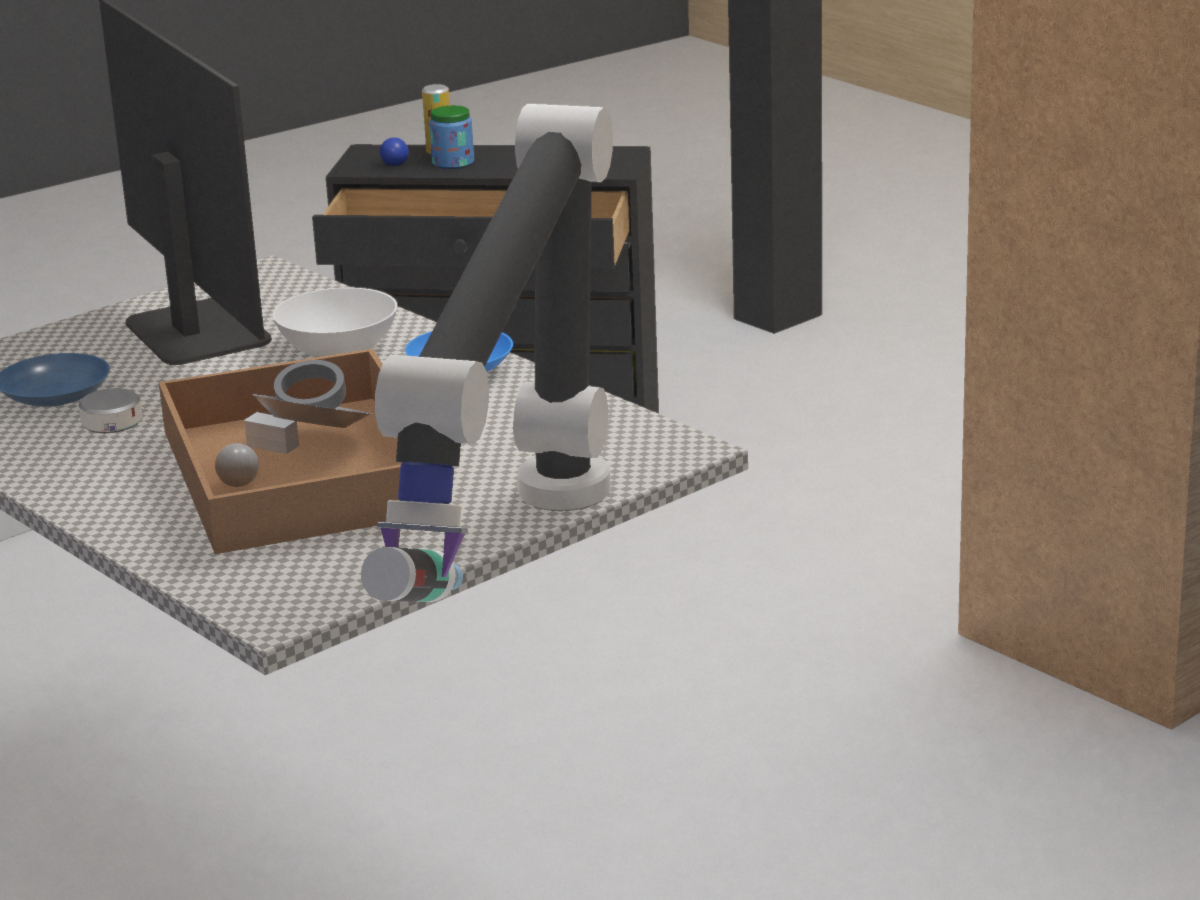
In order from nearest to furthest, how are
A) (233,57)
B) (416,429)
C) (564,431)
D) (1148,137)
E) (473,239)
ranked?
(416,429)
(564,431)
(1148,137)
(473,239)
(233,57)

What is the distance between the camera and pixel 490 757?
3889 mm

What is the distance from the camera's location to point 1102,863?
3.555m

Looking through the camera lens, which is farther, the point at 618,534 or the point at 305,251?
the point at 305,251

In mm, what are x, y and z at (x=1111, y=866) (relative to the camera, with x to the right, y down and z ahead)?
(747, 608, 3547)

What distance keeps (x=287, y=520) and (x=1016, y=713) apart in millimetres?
1461

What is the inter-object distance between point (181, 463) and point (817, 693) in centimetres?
129.6

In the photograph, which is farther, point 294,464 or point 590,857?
point 590,857

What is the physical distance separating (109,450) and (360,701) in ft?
3.016

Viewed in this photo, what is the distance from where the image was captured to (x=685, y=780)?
12.481 ft

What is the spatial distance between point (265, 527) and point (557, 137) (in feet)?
1.968

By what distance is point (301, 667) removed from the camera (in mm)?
4181

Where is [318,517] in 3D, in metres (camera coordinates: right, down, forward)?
(-0.350, 0.084, 3.019)

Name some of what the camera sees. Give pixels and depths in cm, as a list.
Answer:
- plate [311, 412]: 318.1 cm
- monitor [185, 192]: 355.4 cm

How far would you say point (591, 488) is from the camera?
10.045ft

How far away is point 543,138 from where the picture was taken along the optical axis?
9.649 ft

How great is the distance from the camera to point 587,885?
3.556 meters

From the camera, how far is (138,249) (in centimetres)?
618.5
